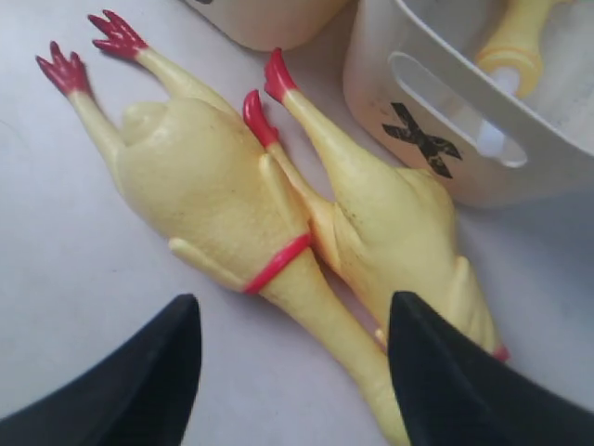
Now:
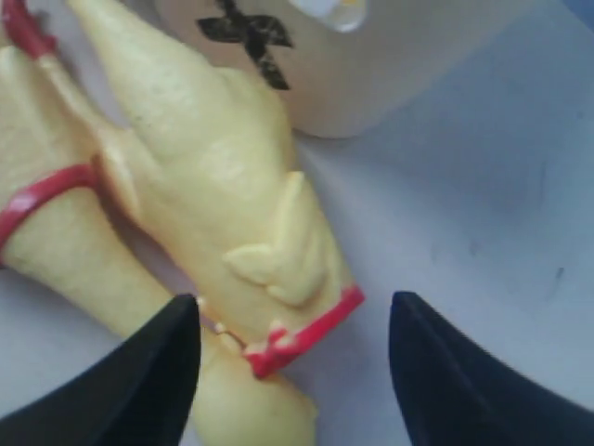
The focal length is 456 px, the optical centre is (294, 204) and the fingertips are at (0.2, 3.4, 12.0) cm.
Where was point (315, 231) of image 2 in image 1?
[476, 308]
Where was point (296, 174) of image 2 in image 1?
[463, 259]
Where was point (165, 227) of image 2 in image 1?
[360, 281]
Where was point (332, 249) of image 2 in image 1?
[488, 321]
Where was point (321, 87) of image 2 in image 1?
[479, 184]
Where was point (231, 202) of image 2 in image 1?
[416, 280]
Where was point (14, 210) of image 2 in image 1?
[275, 265]
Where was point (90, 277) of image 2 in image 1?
[313, 311]
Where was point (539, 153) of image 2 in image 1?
out of view
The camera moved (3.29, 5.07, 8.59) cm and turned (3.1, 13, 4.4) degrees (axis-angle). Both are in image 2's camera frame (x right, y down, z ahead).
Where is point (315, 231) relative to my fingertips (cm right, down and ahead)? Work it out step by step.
Match in image 1: (476, 308)
Lens distortion: small
Corrected for the turn = (476, 308) rotated by (-3.1, -13, -4.4) degrees = (374, 317)
Parallax in y = 317 - 231 = 86 px
Pixels from centre = 317 - 204 = 113 px
Depth = (focal length * move down - pixels from centre * move ahead) / parallax = (456 * 5.07 - 113 * 8.59) / 86 = (2311.92 - 970.67) / 86 = 1341.25 / 86 = 15.6 cm
Right of the camera = (x - centre x) * depth / focal length = (315 - 294) * 15.6 / 456 = 0.7 cm
Down from the camera = (y - centre y) * depth / focal length = (231 - 204) * 15.6 / 456 = 0.9 cm
From the fingertips = (right, down, depth) - fingertips = (0.7, 0.9, 15.6) - (0.2, 3.4, 12.0) = (0.5, -2.5, 3.6) cm
Between the fingers? no
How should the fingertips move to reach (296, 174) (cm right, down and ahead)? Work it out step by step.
Match in image 1: (463, 259)
Lens distortion: small
Corrected for the turn = (463, 259) rotated by (-3.1, -13, -4.4) degrees = (358, 272)
Parallax in y = 272 - 174 = 98 px
Pixels from centre = 272 - 204 = 68 px
Depth = (focal length * move down - pixels from centre * move ahead) / parallax = (456 * 5.07 - 68 * 8.59) / 98 = (2311.92 - 584.12) / 98 = 1727.8 / 98 = 17.6 cm
Right of the camera = (x - centre x) * depth / focal length = (296 - 294) * 17.6 / 456 = 0.1 cm
Down from the camera = (y - centre y) * depth / focal length = (174 - 204) * 17.6 / 456 = -1.2 cm
From the fingertips = (right, down, depth) - fingertips = (0.1, -1.2, 17.6) - (0.2, 3.4, 12.0) = (-0.1, -4.6, 5.6) cm
Between the fingers? no
